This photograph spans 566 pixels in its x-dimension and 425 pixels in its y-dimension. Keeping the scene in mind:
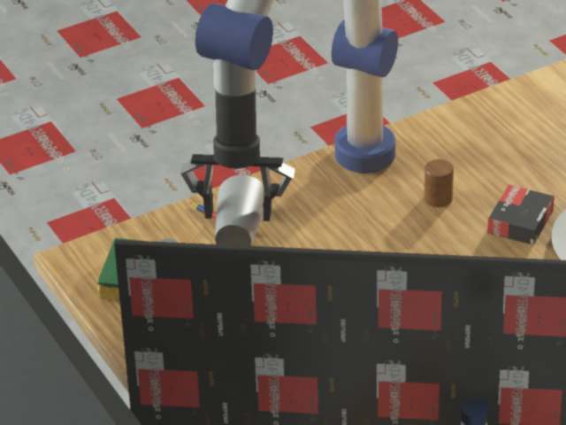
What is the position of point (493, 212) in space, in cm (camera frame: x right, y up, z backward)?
(29.9, 0.1, -309.3)

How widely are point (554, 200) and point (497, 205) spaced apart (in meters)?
0.09

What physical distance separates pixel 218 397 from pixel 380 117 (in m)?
0.74

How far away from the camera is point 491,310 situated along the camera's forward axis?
2.45 meters

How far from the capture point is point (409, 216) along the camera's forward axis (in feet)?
10.28

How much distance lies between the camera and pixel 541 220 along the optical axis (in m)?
3.08

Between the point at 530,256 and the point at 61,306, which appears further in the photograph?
the point at 61,306

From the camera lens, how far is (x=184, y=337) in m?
2.53

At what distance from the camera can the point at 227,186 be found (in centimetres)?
287.5

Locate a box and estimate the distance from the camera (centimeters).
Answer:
(521,214), 308.6 centimeters

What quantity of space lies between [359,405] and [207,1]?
92.80 inches

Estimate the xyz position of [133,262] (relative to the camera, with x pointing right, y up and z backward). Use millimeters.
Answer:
(-170, -57, -2460)

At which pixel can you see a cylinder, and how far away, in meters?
(439,182), 3.118 meters

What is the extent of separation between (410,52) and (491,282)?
2.24 meters

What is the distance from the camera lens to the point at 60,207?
4.25m

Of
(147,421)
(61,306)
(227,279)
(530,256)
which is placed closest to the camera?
(227,279)

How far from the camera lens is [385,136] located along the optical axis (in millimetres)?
3226

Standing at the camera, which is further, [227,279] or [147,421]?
[147,421]

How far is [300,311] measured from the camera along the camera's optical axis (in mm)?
2481
